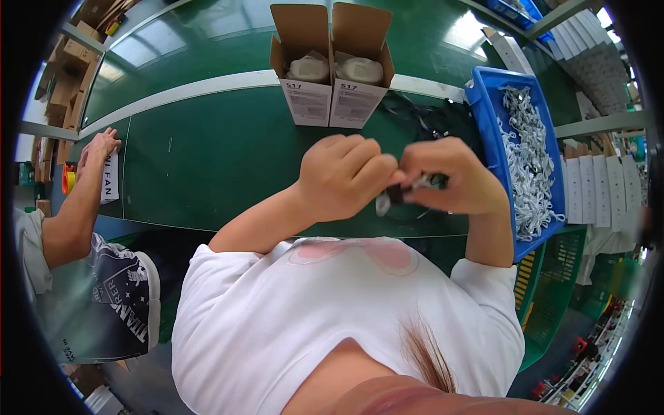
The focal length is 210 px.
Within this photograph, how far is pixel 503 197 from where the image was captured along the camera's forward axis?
19.8 centimetres

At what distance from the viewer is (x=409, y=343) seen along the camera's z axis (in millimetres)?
160

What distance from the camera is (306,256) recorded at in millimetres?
243

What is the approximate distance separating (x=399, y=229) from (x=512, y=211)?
9.69 inches

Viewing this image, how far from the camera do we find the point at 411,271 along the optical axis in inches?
9.03

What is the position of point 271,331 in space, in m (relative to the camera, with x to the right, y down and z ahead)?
(-0.066, 0.128, 0.168)

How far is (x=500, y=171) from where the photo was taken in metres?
0.34

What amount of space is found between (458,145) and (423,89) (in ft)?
0.90

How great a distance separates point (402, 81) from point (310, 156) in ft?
1.02

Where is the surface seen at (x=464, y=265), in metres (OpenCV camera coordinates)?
(0.208, 0.111, 0.300)

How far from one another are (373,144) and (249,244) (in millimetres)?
210

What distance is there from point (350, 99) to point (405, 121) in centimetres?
16.4

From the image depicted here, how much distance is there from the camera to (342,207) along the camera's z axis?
204 mm

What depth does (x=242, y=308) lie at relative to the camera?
0.18 metres

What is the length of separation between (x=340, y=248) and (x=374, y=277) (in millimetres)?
61

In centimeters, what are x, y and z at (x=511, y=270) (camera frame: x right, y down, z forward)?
(29.3, 12.3, 26.0)

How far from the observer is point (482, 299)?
21.2cm

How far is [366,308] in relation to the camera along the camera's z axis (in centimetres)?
19.7
